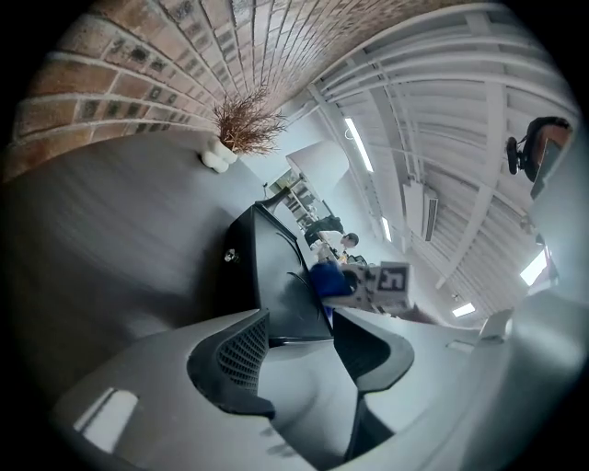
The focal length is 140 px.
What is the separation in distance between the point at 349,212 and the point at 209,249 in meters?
4.39

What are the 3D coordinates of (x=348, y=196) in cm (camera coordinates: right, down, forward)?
(148.8, -121.0, 382.8)

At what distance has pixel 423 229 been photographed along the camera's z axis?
234.6 centimetres

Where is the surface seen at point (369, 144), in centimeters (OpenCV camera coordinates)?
(146.8, -189.4, 233.1)

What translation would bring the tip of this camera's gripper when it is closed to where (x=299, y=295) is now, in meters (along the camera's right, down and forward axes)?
(-0.005, 0.031, 0.083)

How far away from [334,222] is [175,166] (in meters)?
2.46

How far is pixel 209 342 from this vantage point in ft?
0.17

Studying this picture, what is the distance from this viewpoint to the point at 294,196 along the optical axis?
142.61 inches

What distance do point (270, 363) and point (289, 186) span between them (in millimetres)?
514

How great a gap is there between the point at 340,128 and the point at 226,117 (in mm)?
3248

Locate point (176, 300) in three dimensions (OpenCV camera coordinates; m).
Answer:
(-0.127, 0.066, 0.111)

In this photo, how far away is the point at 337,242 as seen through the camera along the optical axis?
6.730ft

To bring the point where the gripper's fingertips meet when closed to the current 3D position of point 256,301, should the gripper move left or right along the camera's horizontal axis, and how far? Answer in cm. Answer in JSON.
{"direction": "left", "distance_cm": 4.8}

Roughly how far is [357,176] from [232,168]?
3.42 m

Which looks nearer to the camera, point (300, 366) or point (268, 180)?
point (300, 366)

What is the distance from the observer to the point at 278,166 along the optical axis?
3212 mm

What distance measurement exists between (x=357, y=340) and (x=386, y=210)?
4252 mm

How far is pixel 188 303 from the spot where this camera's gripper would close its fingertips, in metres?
0.13

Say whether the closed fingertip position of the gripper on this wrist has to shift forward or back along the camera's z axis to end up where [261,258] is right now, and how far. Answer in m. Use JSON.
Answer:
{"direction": "forward", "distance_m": 0.066}

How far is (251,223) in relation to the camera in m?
0.22

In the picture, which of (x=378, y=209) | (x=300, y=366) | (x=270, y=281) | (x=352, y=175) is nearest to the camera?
(x=270, y=281)

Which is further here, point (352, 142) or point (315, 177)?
point (352, 142)

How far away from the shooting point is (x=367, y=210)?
4.09m

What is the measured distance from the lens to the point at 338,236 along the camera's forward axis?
7.079 ft

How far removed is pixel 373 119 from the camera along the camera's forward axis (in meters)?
1.77

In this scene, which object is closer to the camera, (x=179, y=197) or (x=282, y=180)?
(x=179, y=197)

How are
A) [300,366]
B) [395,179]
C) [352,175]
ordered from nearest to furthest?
[300,366] → [395,179] → [352,175]
